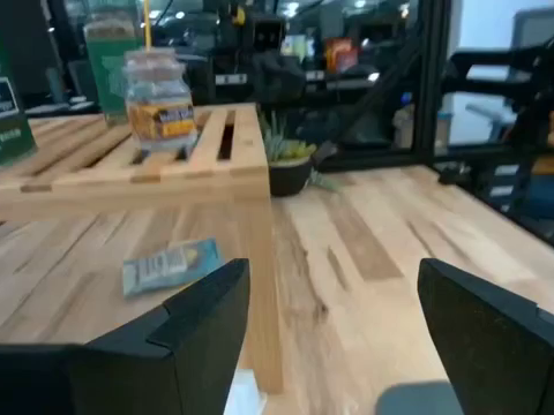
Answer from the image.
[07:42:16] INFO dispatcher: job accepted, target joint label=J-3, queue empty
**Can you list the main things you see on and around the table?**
Slatted wooden stand, jar, potted plant, packet

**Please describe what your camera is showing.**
Your dark gripper fingers reach over a wooden tabletop with a slatted wooden stand holding a jar, a small packet, and a potted plant, with a cluttered dark-framed area behind.

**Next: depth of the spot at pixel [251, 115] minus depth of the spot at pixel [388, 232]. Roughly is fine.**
-133 mm

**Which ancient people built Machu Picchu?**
The Inca

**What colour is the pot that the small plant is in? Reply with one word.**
Black

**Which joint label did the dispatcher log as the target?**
The target joint label was J-3.

